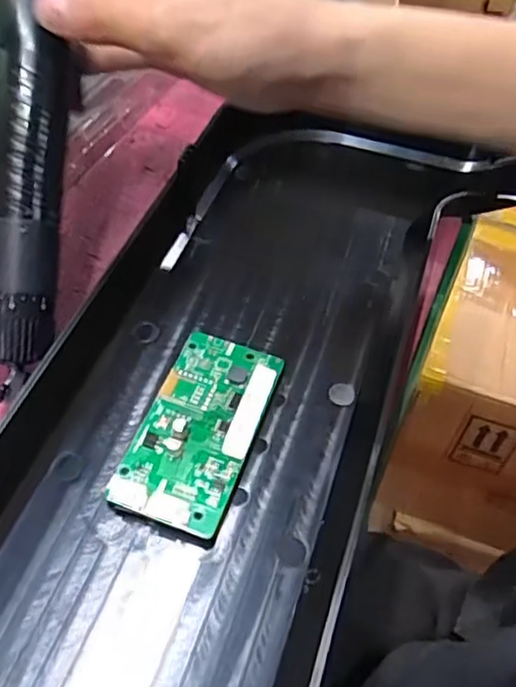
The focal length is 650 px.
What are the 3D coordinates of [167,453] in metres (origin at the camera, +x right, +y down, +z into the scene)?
(-0.039, 0.047, 0.274)

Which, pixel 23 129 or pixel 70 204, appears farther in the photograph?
pixel 70 204

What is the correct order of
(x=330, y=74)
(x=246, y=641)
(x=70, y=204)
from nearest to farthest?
(x=246, y=641)
(x=330, y=74)
(x=70, y=204)

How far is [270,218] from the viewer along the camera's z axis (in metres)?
0.38

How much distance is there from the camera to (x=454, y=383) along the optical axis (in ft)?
2.06

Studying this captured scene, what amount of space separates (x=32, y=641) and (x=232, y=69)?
229mm

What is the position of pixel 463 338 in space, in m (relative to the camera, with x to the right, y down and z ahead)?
(0.203, -0.006, 0.657)

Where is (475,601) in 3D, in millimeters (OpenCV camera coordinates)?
(135, 161, 417)

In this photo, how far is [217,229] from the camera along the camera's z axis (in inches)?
14.41

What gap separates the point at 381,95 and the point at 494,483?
53.8 cm

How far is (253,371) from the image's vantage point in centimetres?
30.4

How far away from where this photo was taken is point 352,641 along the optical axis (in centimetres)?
38.2

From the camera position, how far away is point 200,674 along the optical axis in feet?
0.76

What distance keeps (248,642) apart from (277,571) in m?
0.03

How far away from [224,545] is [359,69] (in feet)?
0.66

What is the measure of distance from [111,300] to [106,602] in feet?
0.49

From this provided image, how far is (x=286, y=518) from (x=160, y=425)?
66 millimetres

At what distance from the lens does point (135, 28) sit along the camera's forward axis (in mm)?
246

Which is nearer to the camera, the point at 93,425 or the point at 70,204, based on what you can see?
the point at 93,425

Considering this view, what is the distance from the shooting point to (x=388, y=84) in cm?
27.5

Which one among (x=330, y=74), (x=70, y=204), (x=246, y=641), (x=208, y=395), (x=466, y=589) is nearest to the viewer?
(x=246, y=641)

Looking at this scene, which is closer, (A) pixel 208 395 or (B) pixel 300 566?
(B) pixel 300 566

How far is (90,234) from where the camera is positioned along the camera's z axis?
1.217 ft
